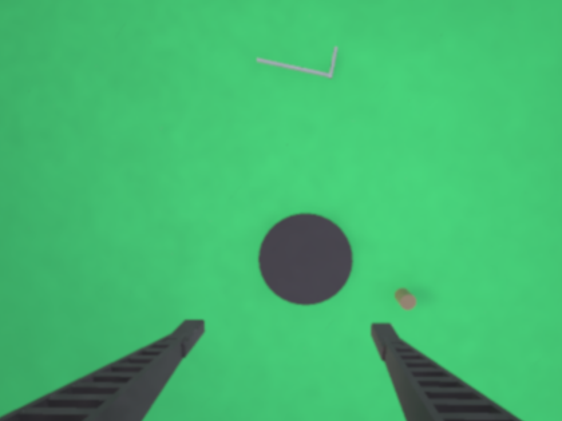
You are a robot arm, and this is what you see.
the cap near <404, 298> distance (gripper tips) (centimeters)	18.7
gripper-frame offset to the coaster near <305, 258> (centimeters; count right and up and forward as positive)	[0.6, 0.1, 16.6]
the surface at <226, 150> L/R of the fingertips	left
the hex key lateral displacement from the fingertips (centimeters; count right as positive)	0.6
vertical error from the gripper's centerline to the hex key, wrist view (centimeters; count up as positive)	18.0
